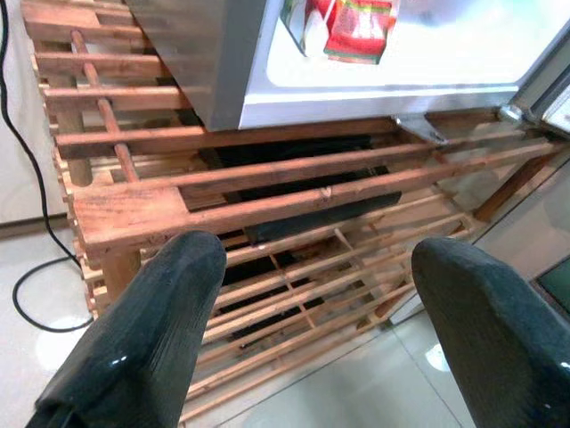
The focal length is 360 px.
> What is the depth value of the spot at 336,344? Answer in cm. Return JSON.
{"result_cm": 88.4}
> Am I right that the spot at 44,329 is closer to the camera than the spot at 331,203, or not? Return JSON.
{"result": false}
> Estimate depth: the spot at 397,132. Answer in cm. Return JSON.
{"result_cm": 34.7}
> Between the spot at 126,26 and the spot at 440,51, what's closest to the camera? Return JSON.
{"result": "spot at 126,26"}
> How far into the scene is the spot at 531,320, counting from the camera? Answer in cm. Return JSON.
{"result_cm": 6.0}
